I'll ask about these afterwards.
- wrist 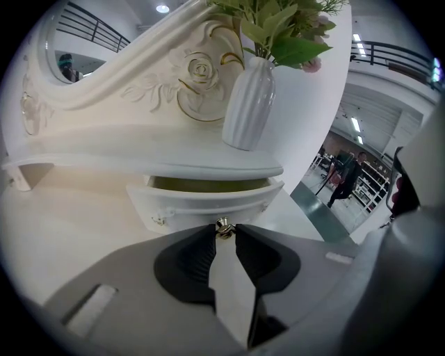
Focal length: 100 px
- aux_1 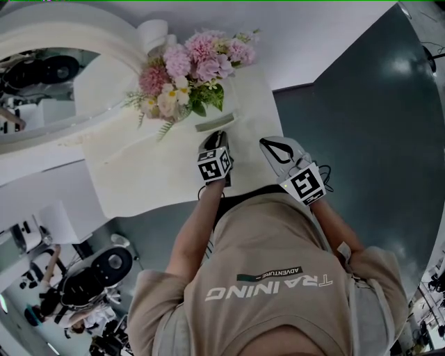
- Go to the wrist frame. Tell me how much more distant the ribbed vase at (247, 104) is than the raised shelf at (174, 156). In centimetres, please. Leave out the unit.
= 2.1
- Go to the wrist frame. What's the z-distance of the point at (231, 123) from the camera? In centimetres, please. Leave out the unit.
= 13.2
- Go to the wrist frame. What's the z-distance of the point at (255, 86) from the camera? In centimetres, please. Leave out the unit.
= 10.0
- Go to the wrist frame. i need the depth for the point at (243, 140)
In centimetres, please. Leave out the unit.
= 13.7
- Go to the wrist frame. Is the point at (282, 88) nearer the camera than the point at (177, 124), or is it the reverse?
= point at (177, 124)
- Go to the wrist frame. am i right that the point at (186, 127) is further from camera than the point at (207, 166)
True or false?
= true
